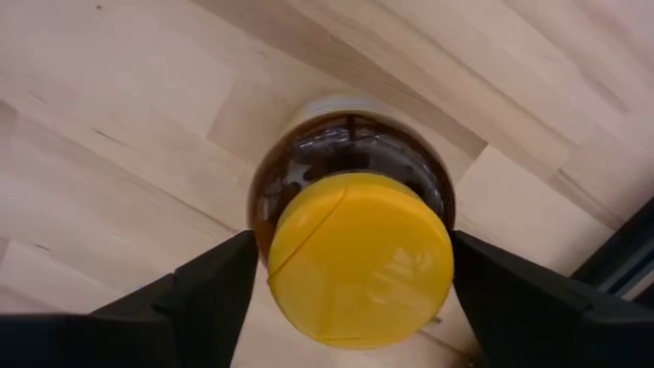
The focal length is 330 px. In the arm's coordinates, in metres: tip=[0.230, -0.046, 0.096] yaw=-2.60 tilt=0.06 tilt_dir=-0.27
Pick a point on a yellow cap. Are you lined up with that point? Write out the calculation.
Yellow cap: at (358, 257)
Where the gripper would land: (356, 242)
Offset right in the picture ≈ -0.002 m
Offset up in the picture ≈ 0.010 m (as if seen from straight overhead; perspective puts the point's pixel below the landing spot)
Picture right, in the arm's axes = (cos(yaw), sin(yaw)) = (cos(-2.60), sin(-2.60)) = (-0.857, -0.516)
Picture up, in the arm's axes = (-sin(yaw), cos(yaw)) = (0.516, -0.857)
Move = offset right · picture right + offset up · picture up = -0.002 · (-0.857, -0.516) + 0.010 · (0.516, -0.857) = (0.007, -0.008) m
Goal = tip + move = (0.230, -0.046) + (0.007, -0.008) = (0.237, -0.054) m
Length of the move = √(0.007² + (-0.008)²) = 0.011 m
Lined up (within 0.02 m)? 0.011 < 0.02, so yes
